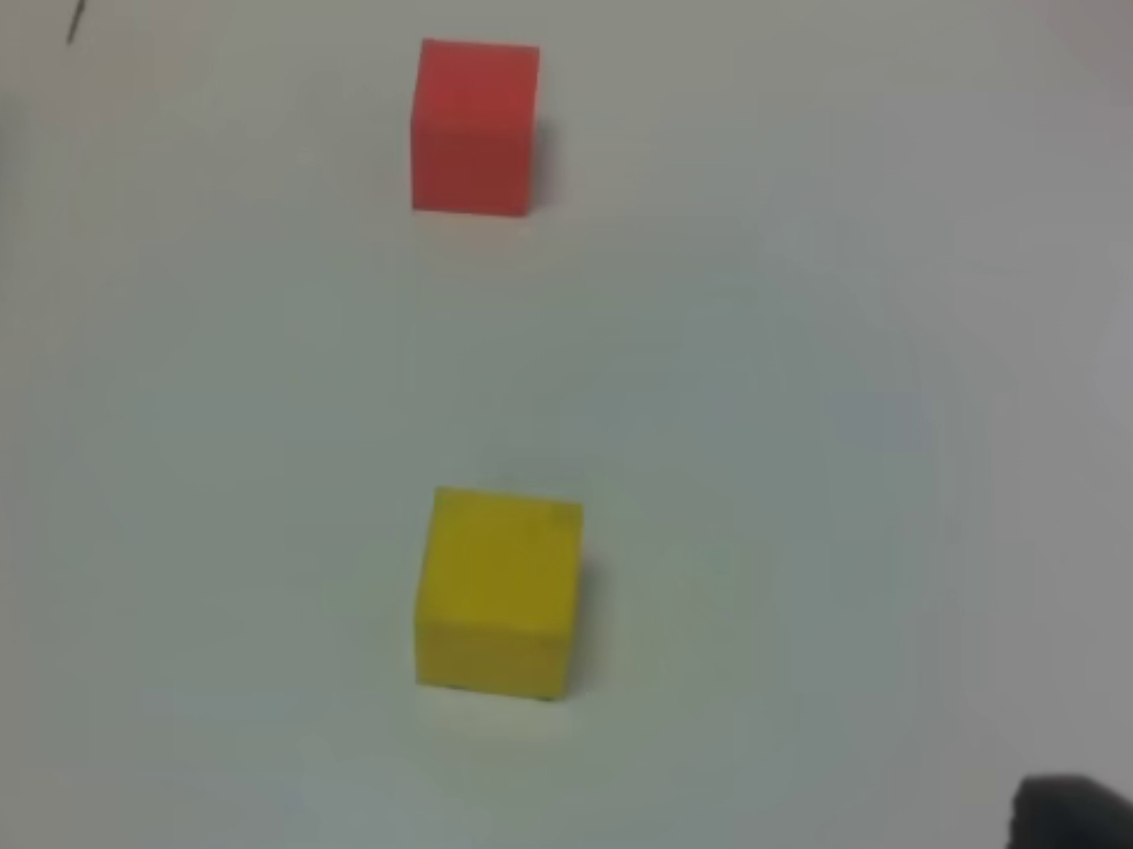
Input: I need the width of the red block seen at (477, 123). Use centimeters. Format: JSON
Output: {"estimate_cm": 4.1}
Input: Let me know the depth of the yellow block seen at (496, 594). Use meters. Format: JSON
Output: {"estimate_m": 0.361}
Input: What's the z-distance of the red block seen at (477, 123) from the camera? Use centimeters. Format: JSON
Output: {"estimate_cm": 46.5}
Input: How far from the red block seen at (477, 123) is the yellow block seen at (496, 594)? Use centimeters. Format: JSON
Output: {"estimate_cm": 18.2}
